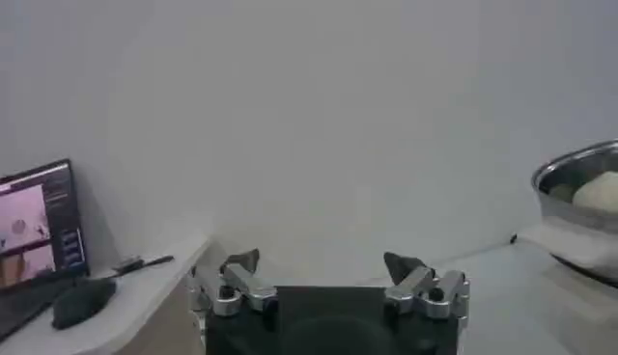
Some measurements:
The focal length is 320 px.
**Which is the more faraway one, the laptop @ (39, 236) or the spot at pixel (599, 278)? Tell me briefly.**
The laptop @ (39, 236), it's more distant.

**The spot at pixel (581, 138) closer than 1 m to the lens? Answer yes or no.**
Yes

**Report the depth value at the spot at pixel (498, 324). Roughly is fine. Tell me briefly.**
It's 0.48 m away.

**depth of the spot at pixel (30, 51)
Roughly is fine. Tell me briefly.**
Its depth is about 0.64 m.

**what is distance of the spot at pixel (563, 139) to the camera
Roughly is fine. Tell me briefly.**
Looks like 0.65 m.

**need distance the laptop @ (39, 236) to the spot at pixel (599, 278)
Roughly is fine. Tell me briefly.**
Best guess: 0.90 m.

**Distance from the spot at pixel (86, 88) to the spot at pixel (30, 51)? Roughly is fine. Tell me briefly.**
I get 0.13 m.

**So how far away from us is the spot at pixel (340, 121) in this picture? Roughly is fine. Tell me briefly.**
I'd say 0.65 m.

